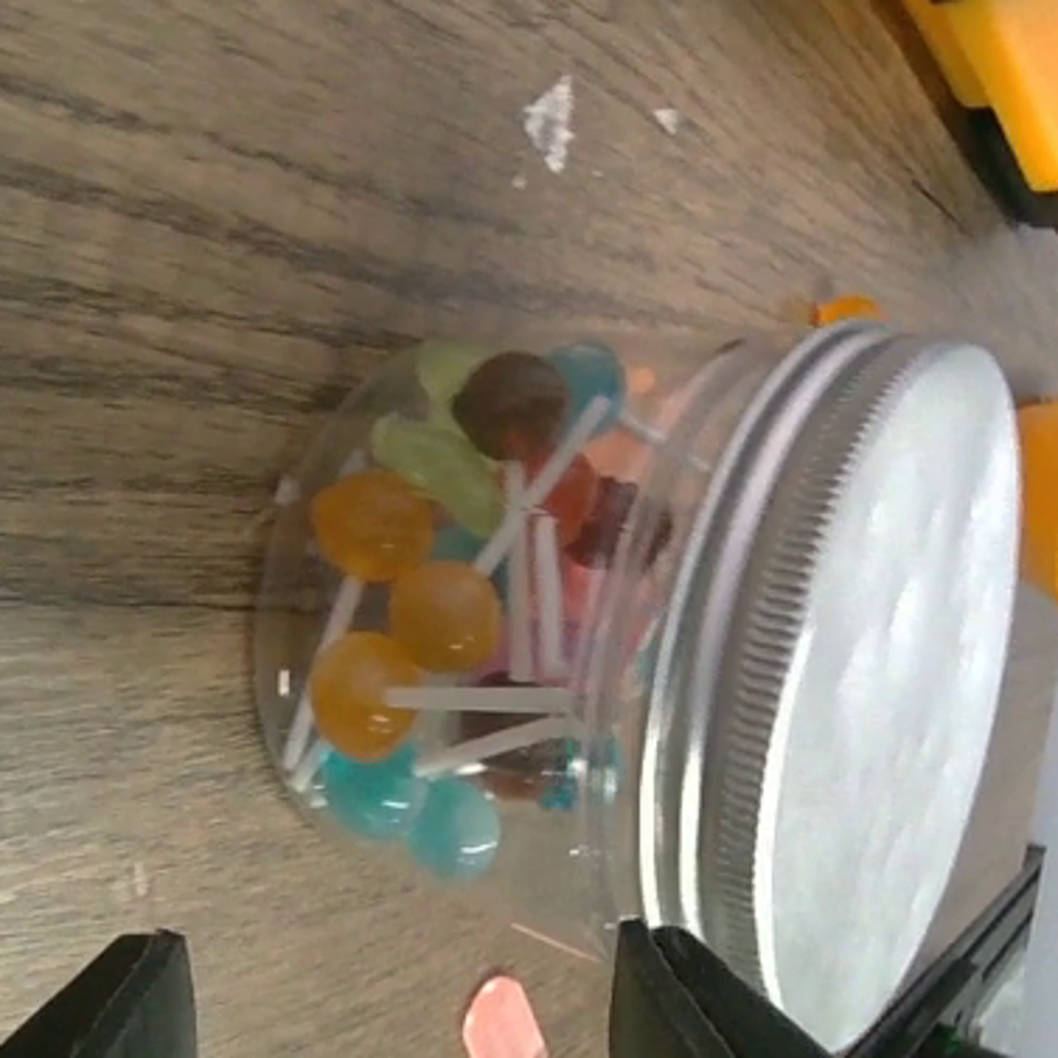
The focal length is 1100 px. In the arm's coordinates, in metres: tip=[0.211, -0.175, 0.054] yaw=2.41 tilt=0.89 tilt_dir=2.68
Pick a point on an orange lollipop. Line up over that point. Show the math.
Orange lollipop: at (360, 666)
Where the gripper would land: (73, 836)
Offset right in the image ≈ 0.026 m
Offset up in the image ≈ 0.018 m
Image right, in the arm's axes = (cos(yaw), sin(yaw)) = (cos(2.41), sin(2.41)) = (-0.744, 0.668)
Image up, in the arm's axes = (-sin(yaw), cos(yaw)) = (-0.668, -0.744)
Move = offset right * image right + offset up * image up = 0.026 * (-0.744, 0.668) + 0.018 * (-0.668, -0.744) = (-0.031, 0.004) m
Goal = tip + move = (0.211, -0.175) + (-0.031, 0.004) = (0.180, -0.171) m
Length of the move = sqrt((-0.031)^2 + 0.004^2) = 0.031 m
Already lined up (within 0.02 m)? 0.031 >= 0.02, so no
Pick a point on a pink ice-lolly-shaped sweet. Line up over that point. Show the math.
Pink ice-lolly-shaped sweet: at (509, 1053)
Where the gripper would land: (73, 836)
Offset right in the image ≈ 0.089 m
Offset up in the image ≈ -0.078 m
Image right, in the arm's axes = (cos(yaw), sin(yaw)) = (cos(2.41), sin(2.41)) = (-0.744, 0.668)
Image up, in the arm's axes = (-sin(yaw), cos(yaw)) = (-0.668, -0.744)
Move = offset right * image right + offset up * image up = 0.089 * (-0.744, 0.668) + (-0.078) * (-0.668, -0.744) = (-0.014, 0.117) m
Goal = tip + move = (0.211, -0.175) + (-0.014, 0.117) = (0.197, -0.058) m
Length of the move = sqrt((-0.014)^2 + 0.117^2) = 0.118 m
Already lined up (within 0.02 m)? 0.118 >= 0.02, so no
